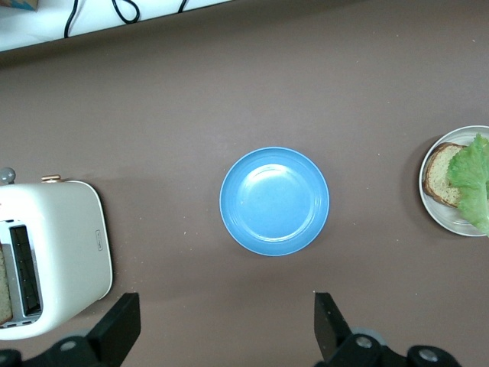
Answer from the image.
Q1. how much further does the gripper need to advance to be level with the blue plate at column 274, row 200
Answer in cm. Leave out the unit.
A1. 39.1

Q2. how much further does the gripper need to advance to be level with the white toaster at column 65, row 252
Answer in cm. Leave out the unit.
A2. 26.9

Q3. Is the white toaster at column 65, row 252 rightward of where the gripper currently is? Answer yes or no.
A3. No

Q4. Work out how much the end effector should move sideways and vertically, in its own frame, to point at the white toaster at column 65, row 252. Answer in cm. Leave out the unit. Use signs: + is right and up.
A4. [-26.1, -6.0]

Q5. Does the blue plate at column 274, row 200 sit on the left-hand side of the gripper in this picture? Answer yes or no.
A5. No

